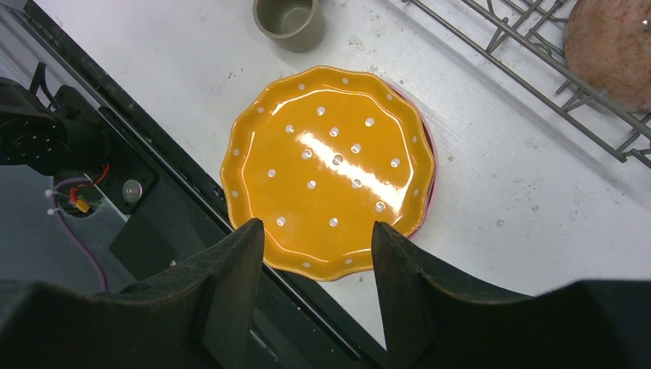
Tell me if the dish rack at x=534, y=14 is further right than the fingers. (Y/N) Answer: Y
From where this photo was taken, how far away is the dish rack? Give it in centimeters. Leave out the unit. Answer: 31.6
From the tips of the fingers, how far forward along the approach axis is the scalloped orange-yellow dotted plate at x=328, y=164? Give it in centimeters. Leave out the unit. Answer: 13.6
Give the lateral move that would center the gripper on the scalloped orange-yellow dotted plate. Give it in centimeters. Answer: right 0.9
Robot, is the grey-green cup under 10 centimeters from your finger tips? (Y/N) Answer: N
